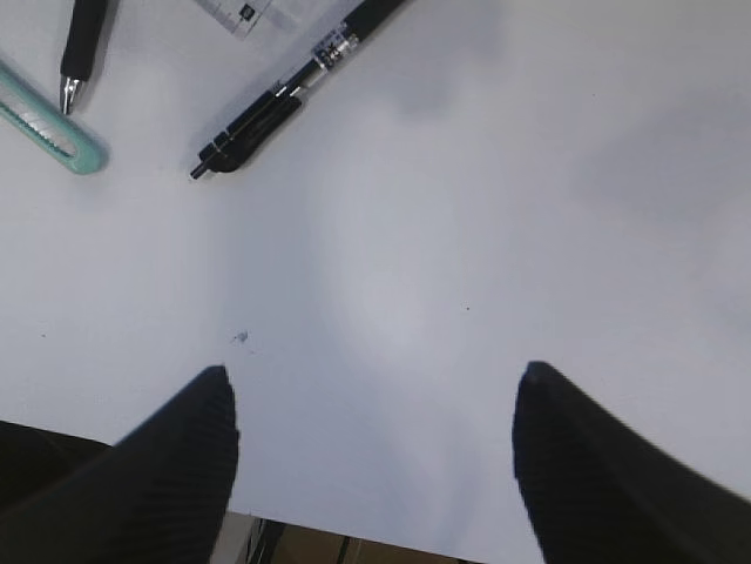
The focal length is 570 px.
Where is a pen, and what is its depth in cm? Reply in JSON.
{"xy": [298, 82], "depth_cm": 24.7}
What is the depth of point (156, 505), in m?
0.079
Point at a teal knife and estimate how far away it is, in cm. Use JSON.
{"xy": [47, 116], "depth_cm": 24.8}
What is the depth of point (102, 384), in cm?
28.7
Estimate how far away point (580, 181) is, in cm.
27.1
